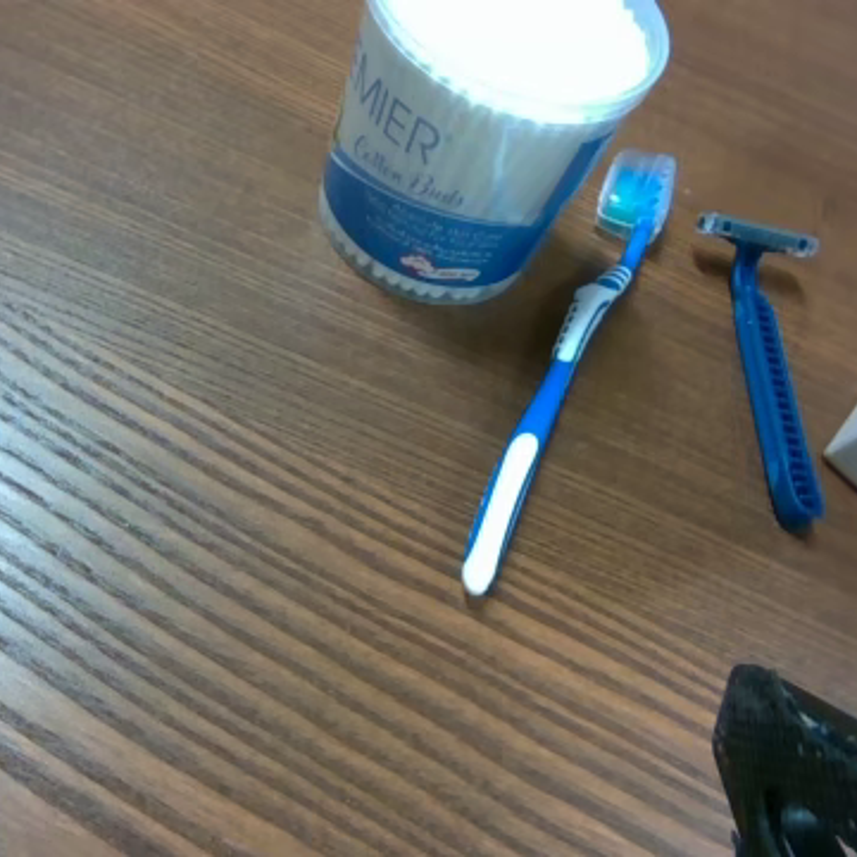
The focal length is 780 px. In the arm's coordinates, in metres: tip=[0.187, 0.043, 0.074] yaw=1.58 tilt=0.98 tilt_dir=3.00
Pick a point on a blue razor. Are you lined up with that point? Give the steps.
Blue razor: pixel (755, 239)
Going straight down, the gripper lands at: (258, 771)
Error right in the picture ≈ 0.163 m
Error up in the picture ≈ 0.176 m
Picture right, in the arm's axes = (cos(yaw), sin(yaw)) = (cos(1.58), sin(1.58)) = (-0.009, 1.000)
Picture up, in the arm's axes = (-sin(yaw), cos(yaw)) = (-1.000, -0.009)
Move = error right * picture right + error up * picture up = 0.163 * (-0.009, 1.000) + 0.176 * (-1.000, -0.009) = (-0.177, 0.161) m
Goal = tip + move = (0.187, 0.043) + (-0.177, 0.161) = (0.010, 0.204) m
Distance to move = sqrt((-0.177)^2 + 0.161^2) = 0.239 m
Lined up (within 0.02 m)? 0.239 >= 0.02, so no
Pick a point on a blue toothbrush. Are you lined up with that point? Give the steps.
Blue toothbrush: pixel (639, 182)
Going straight down, the gripper lands at: (258, 771)
Error right in the picture ≈ 0.125 m
Error up in the picture ≈ 0.200 m
Picture right, in the arm's axes = (cos(yaw), sin(yaw)) = (cos(1.58), sin(1.58)) = (-0.009, 1.000)
Picture up, in the arm's axes = (-sin(yaw), cos(yaw)) = (-1.000, -0.009)
Move = error right * picture right + error up * picture up = 0.125 * (-0.009, 1.000) + 0.200 * (-1.000, -0.009) = (-0.201, 0.123) m
Goal = tip + move = (0.187, 0.043) + (-0.201, 0.123) = (-0.014, 0.166) m
Distance to move = sqrt((-0.201)^2 + 0.123^2) = 0.236 m
Lined up (within 0.02 m)? 0.236 >= 0.02, so no
